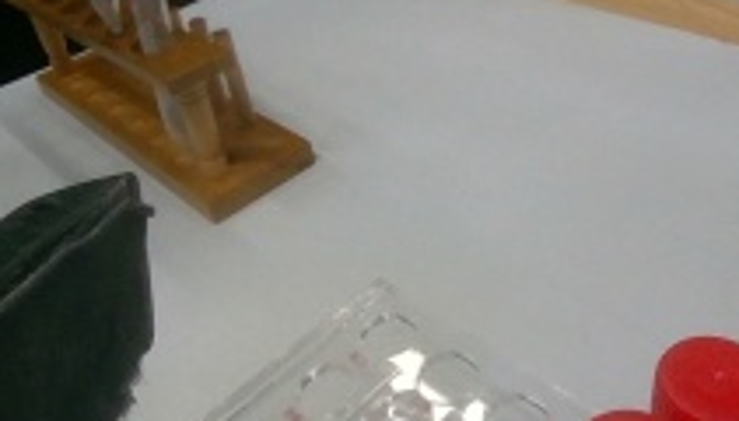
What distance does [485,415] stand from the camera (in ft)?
0.659

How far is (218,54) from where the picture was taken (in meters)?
0.366

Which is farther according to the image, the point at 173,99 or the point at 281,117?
the point at 281,117

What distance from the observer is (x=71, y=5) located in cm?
45.1

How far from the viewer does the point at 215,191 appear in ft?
1.315

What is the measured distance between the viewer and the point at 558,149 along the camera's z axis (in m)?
0.399

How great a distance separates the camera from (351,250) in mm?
368

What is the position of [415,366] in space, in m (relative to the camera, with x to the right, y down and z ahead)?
(0.013, 0.043, 0.217)

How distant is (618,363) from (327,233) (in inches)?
6.12

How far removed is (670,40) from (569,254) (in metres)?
0.209

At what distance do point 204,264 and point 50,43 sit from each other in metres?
0.248

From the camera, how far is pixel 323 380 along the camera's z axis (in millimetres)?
218

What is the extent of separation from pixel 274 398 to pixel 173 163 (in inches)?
9.60

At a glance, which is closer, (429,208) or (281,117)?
(429,208)

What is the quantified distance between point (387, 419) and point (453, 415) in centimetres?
1.8

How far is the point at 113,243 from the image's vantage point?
0.265 feet

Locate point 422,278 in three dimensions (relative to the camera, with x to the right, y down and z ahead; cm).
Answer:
(2.4, 3.0, 34.3)

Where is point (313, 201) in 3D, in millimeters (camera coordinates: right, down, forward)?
(-28, -5, 403)

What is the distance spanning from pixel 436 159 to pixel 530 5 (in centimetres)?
19.4

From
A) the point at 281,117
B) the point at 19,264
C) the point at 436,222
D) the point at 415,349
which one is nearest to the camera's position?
the point at 19,264

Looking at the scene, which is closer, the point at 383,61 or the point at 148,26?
the point at 148,26

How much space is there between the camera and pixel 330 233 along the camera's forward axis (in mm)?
380

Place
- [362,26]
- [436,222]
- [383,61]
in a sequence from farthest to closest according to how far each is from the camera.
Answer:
1. [362,26]
2. [383,61]
3. [436,222]
